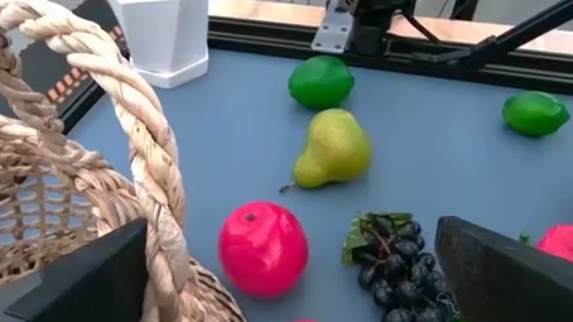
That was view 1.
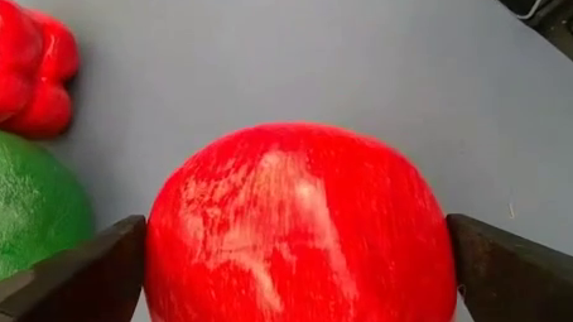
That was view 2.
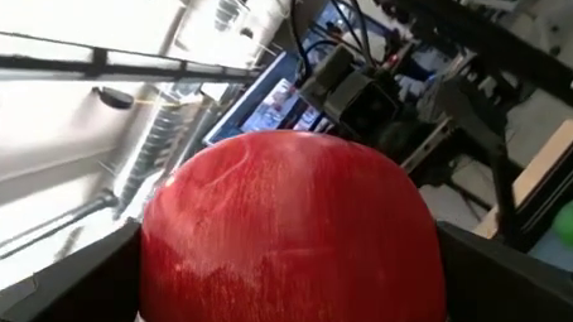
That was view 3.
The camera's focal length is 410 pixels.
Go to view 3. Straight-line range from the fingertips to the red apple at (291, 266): 3 centimetres.
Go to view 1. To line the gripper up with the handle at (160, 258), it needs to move 3 centimetres left.
